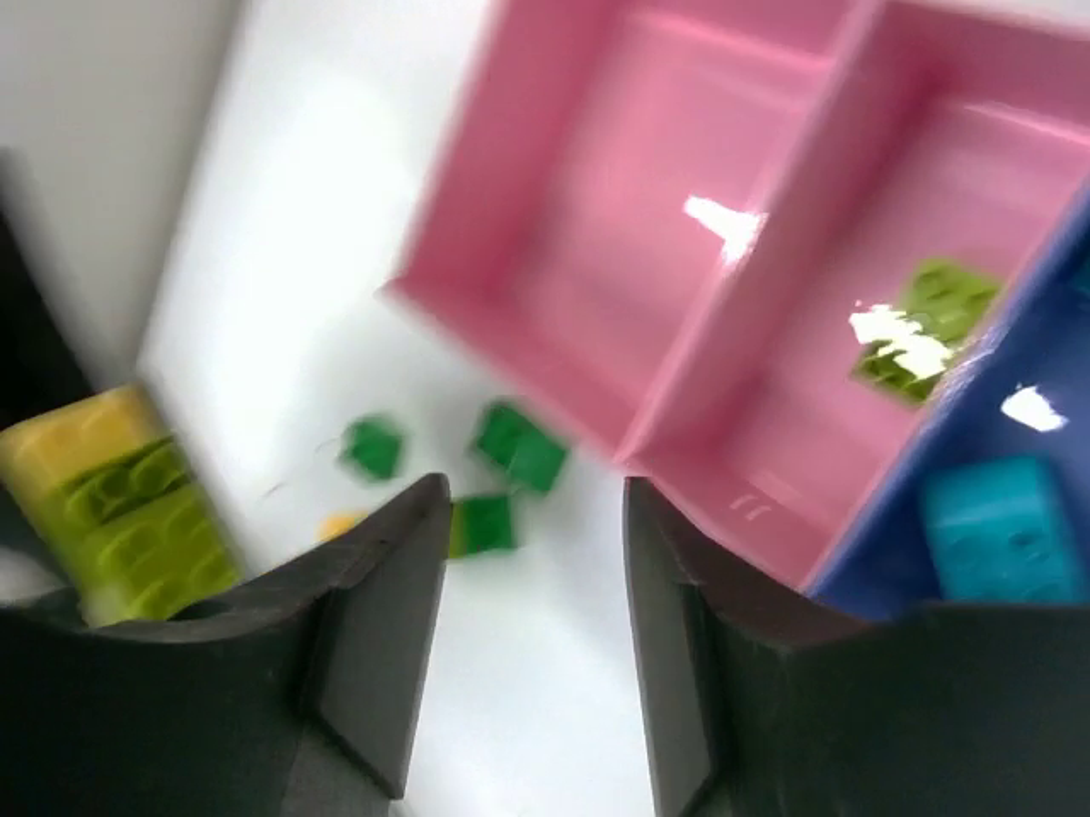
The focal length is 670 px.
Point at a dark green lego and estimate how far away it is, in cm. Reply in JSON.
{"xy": [532, 458], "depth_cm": 34.0}
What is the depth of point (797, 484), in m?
0.271
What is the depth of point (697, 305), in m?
0.300
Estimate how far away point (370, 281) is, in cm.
45.2
